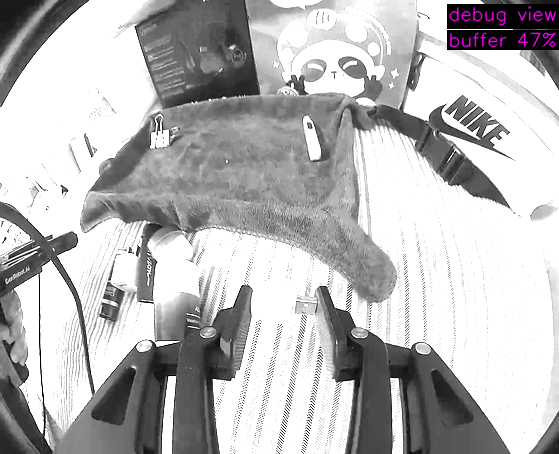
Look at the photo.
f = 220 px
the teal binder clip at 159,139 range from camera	271 mm
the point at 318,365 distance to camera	127 mm
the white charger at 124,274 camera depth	148 mm
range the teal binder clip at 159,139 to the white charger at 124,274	230 mm
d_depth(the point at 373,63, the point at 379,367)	146 mm
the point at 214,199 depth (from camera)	160 mm
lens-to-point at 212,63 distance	248 mm
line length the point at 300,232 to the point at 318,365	96 mm
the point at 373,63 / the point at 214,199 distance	278 mm
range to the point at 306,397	115 mm
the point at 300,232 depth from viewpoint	155 mm
